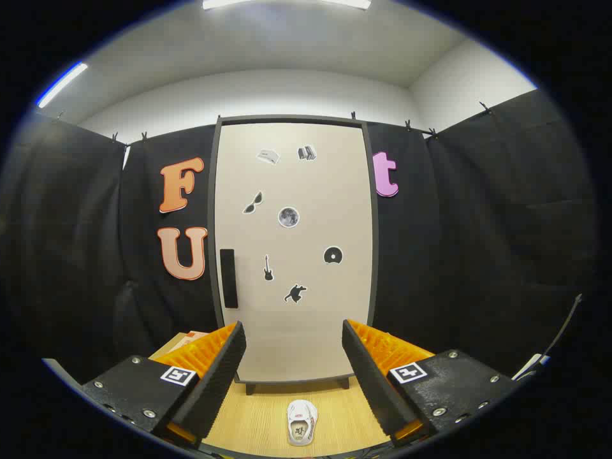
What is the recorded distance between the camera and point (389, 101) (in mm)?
1183

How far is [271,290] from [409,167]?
1.169 meters

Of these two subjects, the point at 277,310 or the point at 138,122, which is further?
the point at 138,122

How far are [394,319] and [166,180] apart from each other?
1.623 m

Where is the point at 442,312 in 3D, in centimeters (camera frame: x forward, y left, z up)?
(89.9, -77.6, -51.7)

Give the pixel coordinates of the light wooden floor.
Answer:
[261,421]

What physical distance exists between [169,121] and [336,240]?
1.362 m

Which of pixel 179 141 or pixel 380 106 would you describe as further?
pixel 380 106

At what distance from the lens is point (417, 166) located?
43.54 inches

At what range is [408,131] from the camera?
1132mm

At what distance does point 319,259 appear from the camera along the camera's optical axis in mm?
422

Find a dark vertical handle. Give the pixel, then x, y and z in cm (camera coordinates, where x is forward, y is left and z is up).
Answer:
[228, 278], at (38.2, 15.2, -11.0)

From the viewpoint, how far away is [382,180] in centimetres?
110.8

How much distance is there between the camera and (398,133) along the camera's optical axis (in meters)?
1.143

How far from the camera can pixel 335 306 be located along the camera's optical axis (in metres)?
0.422

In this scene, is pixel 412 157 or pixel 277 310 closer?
pixel 277 310

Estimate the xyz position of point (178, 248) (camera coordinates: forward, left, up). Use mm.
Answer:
(918, 644, -108)

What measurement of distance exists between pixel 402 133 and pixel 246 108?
101.2cm

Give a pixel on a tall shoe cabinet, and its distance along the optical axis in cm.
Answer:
[292, 191], 41.8 cm

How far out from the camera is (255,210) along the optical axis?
1.338ft
